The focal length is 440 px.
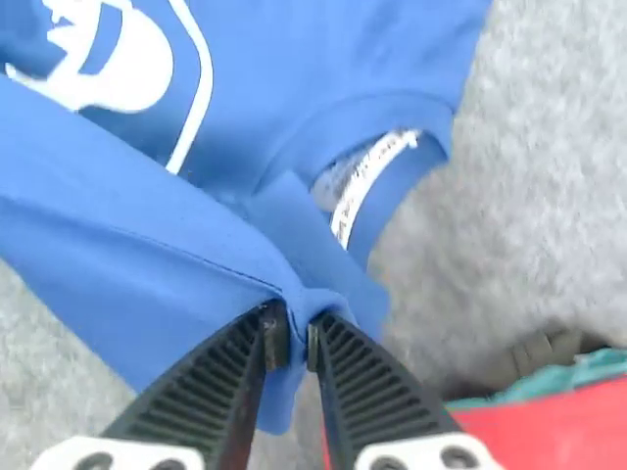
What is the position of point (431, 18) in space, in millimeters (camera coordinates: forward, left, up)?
(211, -58, 100)

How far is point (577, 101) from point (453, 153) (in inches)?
3.27

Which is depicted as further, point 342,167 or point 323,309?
point 342,167

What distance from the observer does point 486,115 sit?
22.6cm

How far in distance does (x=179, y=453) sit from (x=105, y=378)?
0.12 meters

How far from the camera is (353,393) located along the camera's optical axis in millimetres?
94

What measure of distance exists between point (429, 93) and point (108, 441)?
19.2cm

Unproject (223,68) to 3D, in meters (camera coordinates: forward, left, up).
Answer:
(0.176, 0.034, 0.064)

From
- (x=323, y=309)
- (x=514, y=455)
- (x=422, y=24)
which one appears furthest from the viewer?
(x=422, y=24)

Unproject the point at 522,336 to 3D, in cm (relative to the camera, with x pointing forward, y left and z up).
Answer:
(23.5, -11.2, -5.6)

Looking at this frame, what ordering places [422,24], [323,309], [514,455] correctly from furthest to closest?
[422,24]
[514,455]
[323,309]

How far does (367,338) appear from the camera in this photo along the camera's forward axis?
0.11m

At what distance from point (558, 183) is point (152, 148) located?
0.675ft

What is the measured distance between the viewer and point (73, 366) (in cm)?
17.4

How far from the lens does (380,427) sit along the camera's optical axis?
8.3 cm

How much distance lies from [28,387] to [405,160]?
181mm

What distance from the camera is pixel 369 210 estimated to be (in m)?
0.20

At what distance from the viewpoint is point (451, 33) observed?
214mm

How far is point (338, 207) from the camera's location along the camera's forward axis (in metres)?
0.20

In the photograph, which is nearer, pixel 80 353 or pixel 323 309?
pixel 323 309

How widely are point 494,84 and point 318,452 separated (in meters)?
0.20

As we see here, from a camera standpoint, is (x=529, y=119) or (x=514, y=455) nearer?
(x=514, y=455)

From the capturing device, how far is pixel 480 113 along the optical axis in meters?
0.23
